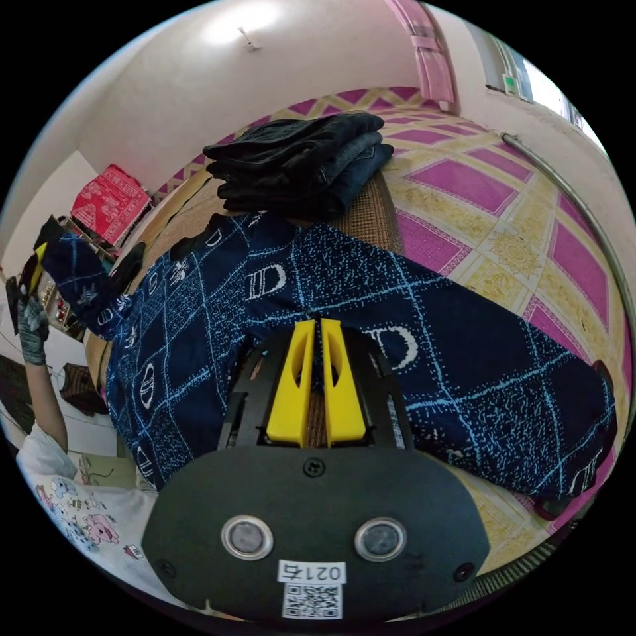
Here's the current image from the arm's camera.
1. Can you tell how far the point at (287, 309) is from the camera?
Close to 0.203 m.
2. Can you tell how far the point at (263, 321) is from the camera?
Close to 0.202 m.
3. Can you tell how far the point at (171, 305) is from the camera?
Close to 0.295 m.
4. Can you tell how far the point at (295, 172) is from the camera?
Close to 0.175 m.
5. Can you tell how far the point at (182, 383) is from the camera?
Close to 0.204 m.
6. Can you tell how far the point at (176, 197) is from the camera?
Close to 0.944 m.
